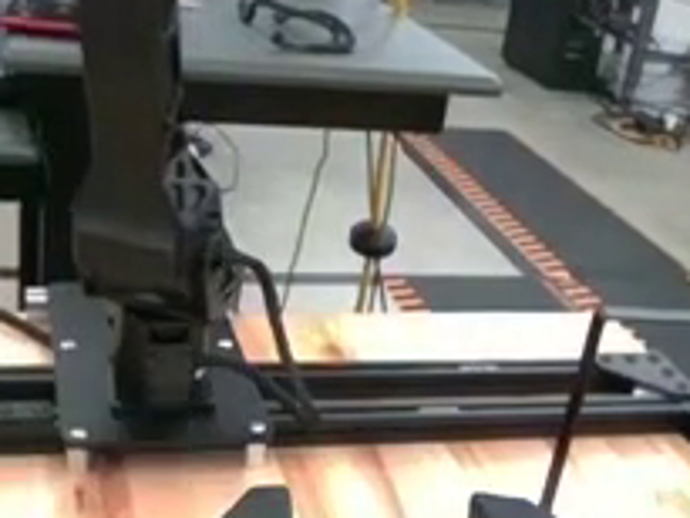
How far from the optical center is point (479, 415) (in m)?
0.719

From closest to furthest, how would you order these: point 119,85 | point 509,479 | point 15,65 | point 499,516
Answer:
point 499,516
point 119,85
point 509,479
point 15,65

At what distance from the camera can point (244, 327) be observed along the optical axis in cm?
79.0

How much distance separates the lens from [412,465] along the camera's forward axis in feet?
2.227

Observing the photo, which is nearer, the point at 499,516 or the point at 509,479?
the point at 499,516

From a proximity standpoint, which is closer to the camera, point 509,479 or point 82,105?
point 509,479

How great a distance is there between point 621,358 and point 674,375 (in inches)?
1.57

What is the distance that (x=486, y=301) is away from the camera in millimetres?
2974

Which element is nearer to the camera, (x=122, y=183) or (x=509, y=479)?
(x=122, y=183)

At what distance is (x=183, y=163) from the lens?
58.0cm

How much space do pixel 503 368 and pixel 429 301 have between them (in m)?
2.144

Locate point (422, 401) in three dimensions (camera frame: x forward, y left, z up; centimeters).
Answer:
(72.9, -5.1, -9.7)

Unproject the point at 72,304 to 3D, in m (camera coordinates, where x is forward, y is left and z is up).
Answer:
(0.752, 0.191, -0.032)

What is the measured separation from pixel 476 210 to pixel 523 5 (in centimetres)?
199.3

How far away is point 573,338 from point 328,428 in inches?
10.51

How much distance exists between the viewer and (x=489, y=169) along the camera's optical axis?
4.030 metres

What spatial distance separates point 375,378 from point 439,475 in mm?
97

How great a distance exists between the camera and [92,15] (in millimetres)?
521

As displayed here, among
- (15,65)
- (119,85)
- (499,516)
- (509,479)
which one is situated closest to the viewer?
(499,516)

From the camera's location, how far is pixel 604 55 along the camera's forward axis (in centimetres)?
509.3

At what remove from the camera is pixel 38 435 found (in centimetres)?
62.8

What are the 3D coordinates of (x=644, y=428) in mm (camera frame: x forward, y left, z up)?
(756, -206, -119)

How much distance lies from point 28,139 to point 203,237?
416 mm
